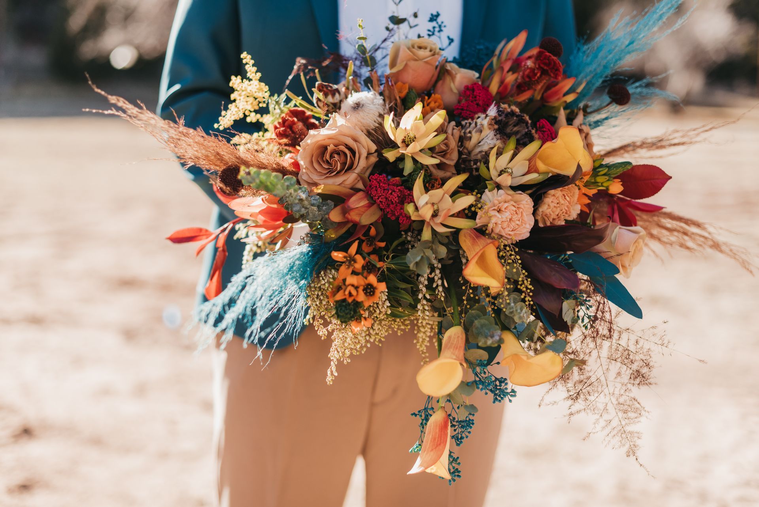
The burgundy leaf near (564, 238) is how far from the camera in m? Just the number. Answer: 0.795
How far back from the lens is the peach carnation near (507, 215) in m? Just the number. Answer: 0.758
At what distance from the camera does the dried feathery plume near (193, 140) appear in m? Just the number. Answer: 0.812
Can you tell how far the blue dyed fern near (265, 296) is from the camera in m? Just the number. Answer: 0.790
